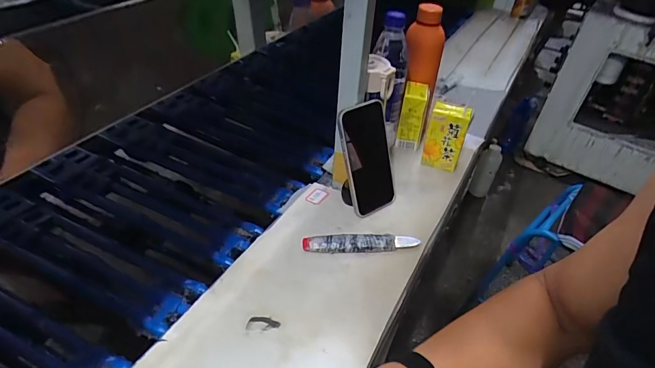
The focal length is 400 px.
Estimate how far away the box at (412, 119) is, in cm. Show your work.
Edge pixels: (419, 83), (406, 148)
Real size ~ 12.6 cm
Apparent size = sqrt((419 - 406)**2 + (148 - 83)**2) = 66 px
Distance = focal length * real size / apparent size = 400 * 12.6 / 66 = 76.4 cm
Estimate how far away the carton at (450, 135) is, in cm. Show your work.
Edge pixels: (456, 104), (436, 168)
Real size ~ 11.9 cm
Apparent size = sqrt((456 - 436)**2 + (168 - 104)**2) = 67 px
Distance = focal length * real size / apparent size = 400 * 11.9 / 67 = 71.0 cm
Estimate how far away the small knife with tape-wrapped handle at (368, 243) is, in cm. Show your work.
Edge pixels: (301, 243), (421, 243)
Real size ~ 17.2 cm
Apparent size = 421 - 301 = 120 px
Distance = focal length * real size / apparent size = 400 * 17.2 / 120 = 57.3 cm
